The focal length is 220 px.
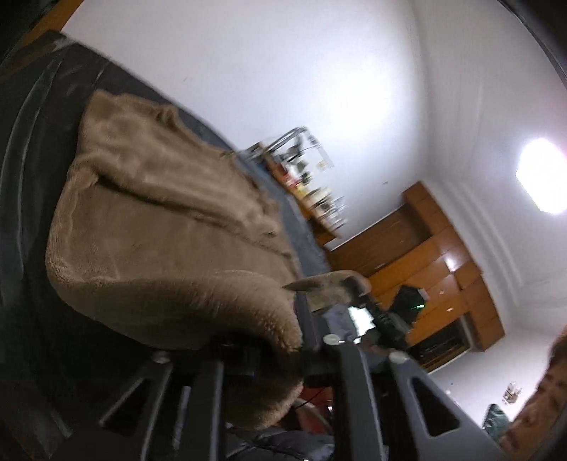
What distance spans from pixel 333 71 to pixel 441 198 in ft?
8.92

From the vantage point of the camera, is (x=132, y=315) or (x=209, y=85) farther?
(x=209, y=85)

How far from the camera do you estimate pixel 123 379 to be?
0.317 ft

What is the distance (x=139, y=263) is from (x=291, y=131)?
196.4 cm

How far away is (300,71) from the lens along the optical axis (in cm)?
135.2

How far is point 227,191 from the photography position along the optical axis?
330 millimetres

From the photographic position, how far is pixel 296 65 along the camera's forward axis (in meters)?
1.30

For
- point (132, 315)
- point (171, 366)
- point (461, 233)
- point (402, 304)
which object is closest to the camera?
point (171, 366)

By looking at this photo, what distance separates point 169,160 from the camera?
243mm

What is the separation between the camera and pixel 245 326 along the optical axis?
0.08m

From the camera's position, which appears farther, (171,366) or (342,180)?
(342,180)

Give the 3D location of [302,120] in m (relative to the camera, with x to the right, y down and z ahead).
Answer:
(0.211, -1.062, 1.756)

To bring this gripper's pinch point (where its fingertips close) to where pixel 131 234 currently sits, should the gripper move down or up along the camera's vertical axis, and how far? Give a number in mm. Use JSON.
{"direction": "up", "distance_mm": 39}

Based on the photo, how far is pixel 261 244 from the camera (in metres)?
0.36

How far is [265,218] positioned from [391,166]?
9.278 feet

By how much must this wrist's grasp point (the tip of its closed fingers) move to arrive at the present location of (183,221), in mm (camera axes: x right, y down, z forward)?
(-112, -55, 106)

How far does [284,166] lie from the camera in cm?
206.1

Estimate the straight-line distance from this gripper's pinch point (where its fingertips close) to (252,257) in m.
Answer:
0.20

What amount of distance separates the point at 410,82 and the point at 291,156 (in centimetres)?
157.2

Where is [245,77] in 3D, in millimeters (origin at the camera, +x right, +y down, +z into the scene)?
(-255, -1219, 1307)

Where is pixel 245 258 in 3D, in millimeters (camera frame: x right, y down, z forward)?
(-48, 28, 307)

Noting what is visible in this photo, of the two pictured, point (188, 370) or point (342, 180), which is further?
point (342, 180)

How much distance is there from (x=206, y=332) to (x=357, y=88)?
7.085ft

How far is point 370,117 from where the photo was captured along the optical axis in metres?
1.85

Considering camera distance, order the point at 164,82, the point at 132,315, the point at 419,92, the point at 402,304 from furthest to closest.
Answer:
1. the point at 419,92
2. the point at 164,82
3. the point at 402,304
4. the point at 132,315

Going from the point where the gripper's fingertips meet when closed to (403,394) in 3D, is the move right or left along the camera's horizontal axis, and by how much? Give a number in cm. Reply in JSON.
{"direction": "right", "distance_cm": 3.8}

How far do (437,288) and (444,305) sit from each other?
0.31 meters
